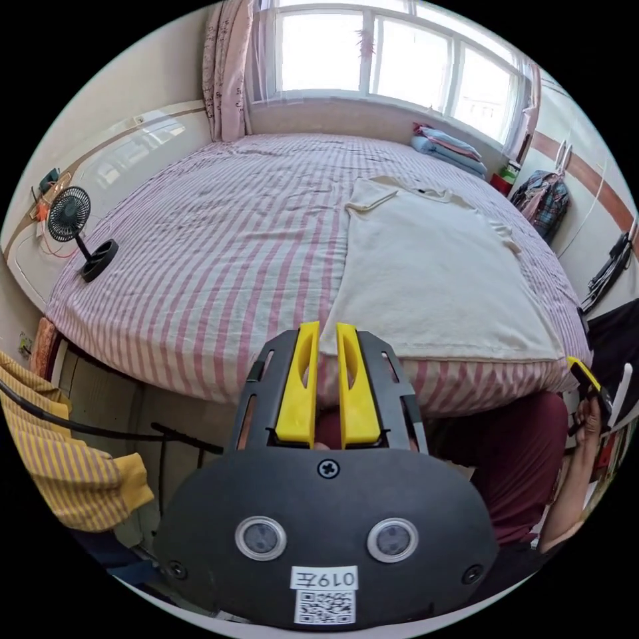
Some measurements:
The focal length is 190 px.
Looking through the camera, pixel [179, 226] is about 538 millimeters away.
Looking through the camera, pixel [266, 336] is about 341 millimeters away.
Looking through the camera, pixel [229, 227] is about 514 millimeters away.
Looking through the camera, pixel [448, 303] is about 366 millimeters away.
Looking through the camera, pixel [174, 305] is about 351 millimeters away.
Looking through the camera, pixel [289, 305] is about 374 millimeters away.
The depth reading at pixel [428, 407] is 343 millimeters.
